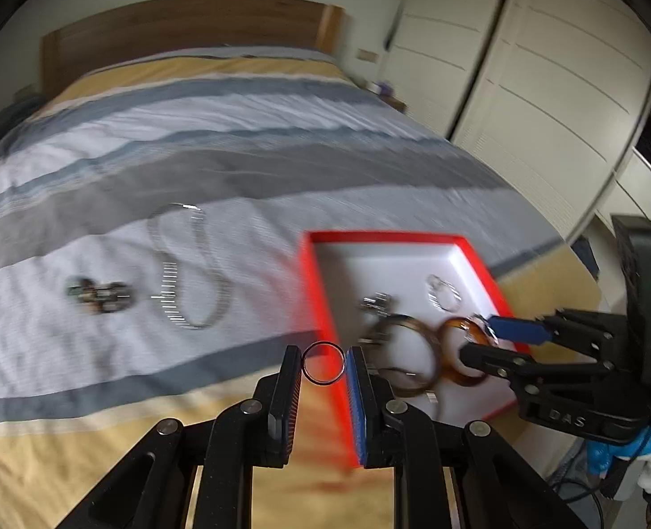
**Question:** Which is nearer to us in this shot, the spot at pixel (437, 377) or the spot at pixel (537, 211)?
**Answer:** the spot at pixel (437, 377)

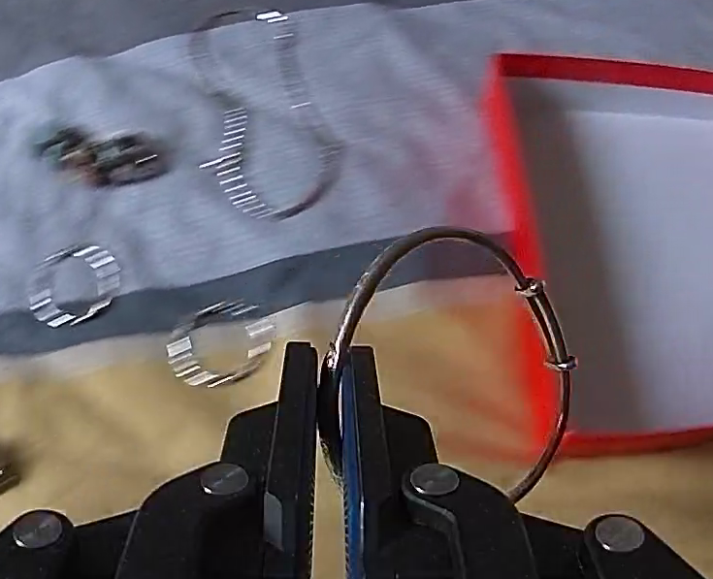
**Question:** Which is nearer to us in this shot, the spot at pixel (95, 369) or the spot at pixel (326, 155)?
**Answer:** the spot at pixel (95, 369)

